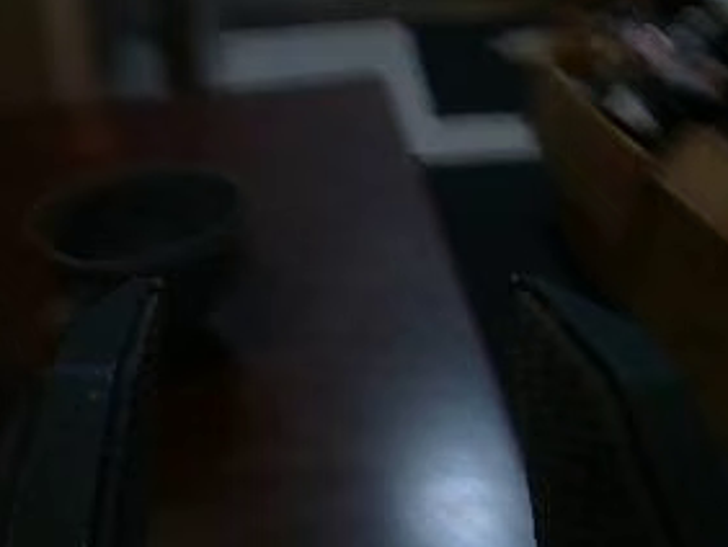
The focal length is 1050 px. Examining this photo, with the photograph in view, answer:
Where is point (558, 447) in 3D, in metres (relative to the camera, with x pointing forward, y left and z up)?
(0.099, -0.017, -0.016)

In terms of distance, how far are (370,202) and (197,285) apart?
0.178m

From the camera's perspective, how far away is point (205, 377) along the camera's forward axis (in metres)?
0.441

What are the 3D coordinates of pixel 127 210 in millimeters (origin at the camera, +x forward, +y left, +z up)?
(474, 110, 29)

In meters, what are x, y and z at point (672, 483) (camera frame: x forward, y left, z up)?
(0.081, -0.022, -0.015)

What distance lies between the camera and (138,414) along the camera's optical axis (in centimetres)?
8.7

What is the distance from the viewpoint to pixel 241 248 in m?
0.436

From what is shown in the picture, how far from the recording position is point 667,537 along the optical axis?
7.8cm

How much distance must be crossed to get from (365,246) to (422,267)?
0.117ft

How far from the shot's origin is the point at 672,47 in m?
1.470

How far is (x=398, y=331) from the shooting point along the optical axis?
1.529 feet

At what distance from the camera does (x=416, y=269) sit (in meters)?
0.510

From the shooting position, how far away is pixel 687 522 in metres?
0.078

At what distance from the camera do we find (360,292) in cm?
49.7
